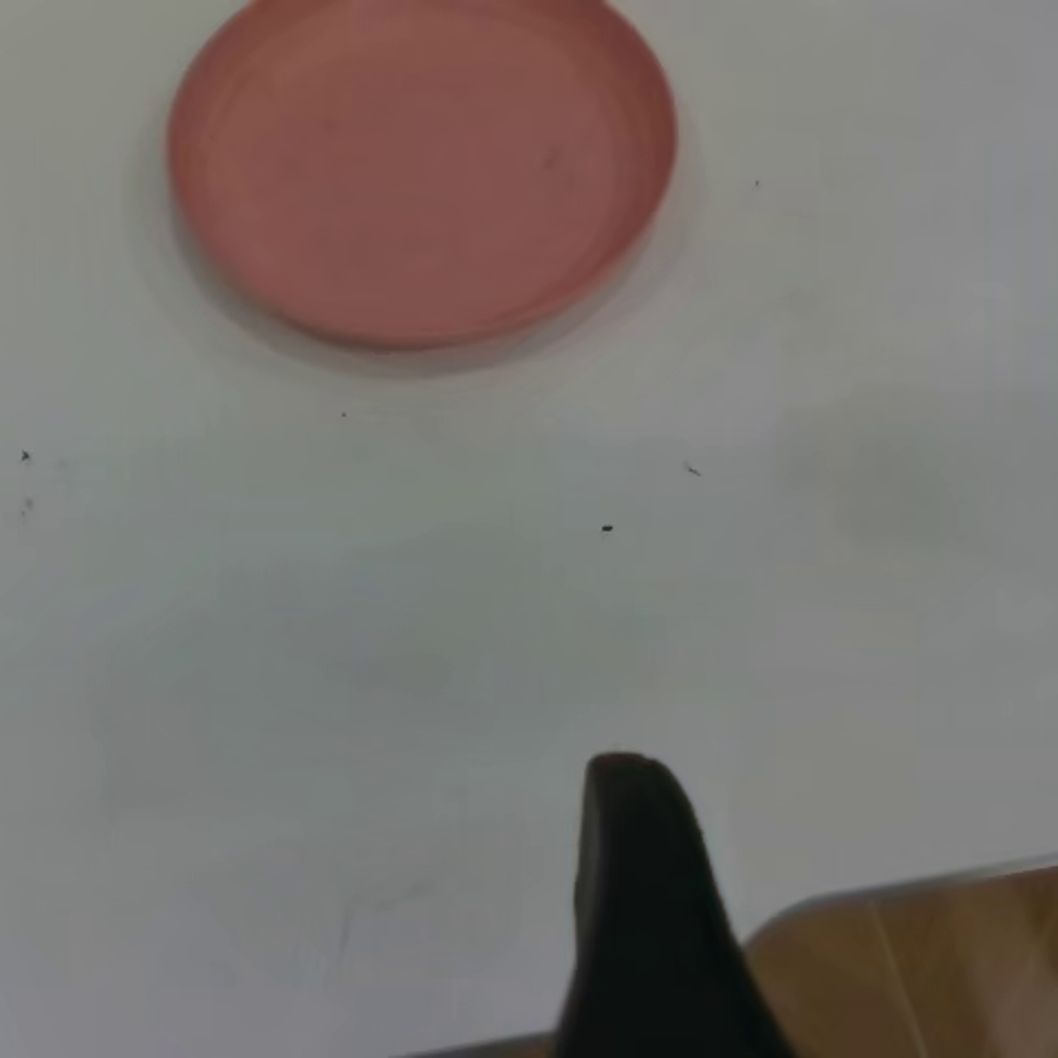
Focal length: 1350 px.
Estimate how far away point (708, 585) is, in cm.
45.8
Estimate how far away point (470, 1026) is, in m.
0.401
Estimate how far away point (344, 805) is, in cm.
43.1
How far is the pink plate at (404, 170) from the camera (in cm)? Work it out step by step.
Physical size ≈ 19.4 cm
Edges: (170, 173), (668, 173)
Size in the image = 668 − 170 = 498 px
Depth = focal length × physical size / size in the image = 1350 × 19.4 / 498 = 52.6 cm
